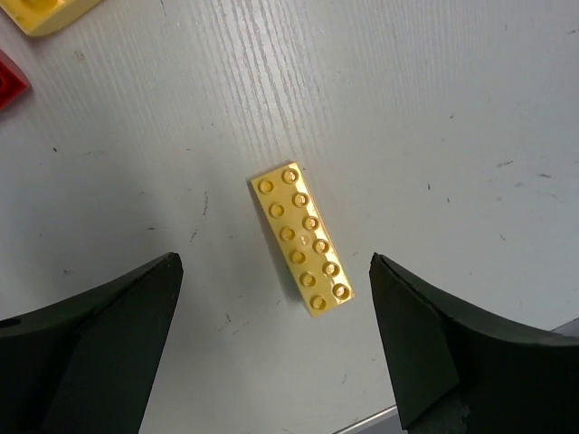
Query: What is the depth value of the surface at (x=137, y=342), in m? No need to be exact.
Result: 0.11 m.
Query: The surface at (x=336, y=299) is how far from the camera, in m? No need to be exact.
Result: 0.23 m.
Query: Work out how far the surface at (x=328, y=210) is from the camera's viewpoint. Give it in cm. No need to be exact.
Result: 25 cm.
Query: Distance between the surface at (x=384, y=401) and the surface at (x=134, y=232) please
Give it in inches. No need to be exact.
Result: 10 in.
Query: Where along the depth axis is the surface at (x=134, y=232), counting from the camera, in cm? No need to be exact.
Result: 22 cm.
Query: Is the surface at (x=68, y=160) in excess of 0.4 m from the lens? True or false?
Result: False.
